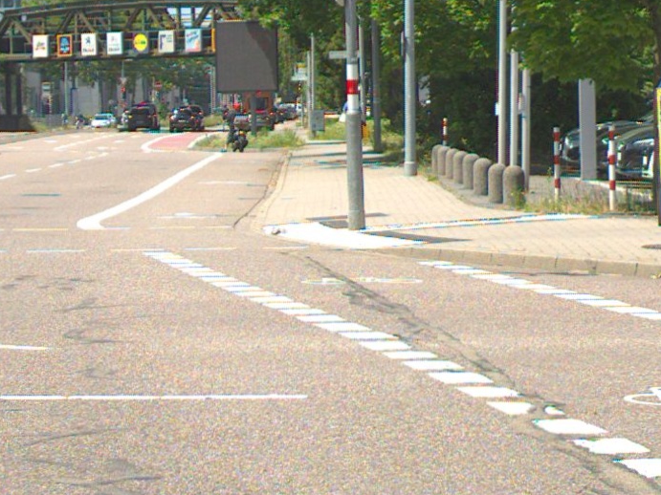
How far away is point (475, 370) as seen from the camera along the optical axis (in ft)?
53.3

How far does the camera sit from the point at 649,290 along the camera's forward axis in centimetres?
2277

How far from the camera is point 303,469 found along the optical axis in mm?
12351

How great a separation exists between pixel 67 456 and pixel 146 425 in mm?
1221

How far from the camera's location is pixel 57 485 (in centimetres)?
1193

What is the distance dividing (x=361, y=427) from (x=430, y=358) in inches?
126

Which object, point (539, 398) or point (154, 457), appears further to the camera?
point (539, 398)

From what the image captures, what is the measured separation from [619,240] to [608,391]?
12.5 meters

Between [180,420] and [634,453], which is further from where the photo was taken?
[180,420]

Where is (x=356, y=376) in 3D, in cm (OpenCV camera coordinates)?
(13, 62, 1605)

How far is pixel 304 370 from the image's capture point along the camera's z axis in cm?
1635

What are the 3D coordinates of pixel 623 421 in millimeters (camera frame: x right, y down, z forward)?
(1244, 737, 13982)

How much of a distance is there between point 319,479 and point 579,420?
222cm

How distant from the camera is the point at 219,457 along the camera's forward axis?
12.7m

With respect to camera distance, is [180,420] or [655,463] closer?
[655,463]

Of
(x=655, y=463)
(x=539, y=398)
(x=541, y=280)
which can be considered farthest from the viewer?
(x=541, y=280)

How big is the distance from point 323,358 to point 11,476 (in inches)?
194

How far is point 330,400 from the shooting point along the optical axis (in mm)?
14778

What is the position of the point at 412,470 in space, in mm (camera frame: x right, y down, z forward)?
(307, 828, 12275)

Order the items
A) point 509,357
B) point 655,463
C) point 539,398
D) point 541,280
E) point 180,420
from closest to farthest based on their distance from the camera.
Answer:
1. point 655,463
2. point 180,420
3. point 539,398
4. point 509,357
5. point 541,280

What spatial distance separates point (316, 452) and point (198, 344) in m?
5.30

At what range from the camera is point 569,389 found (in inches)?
606

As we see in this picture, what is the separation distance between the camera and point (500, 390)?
15.2 m
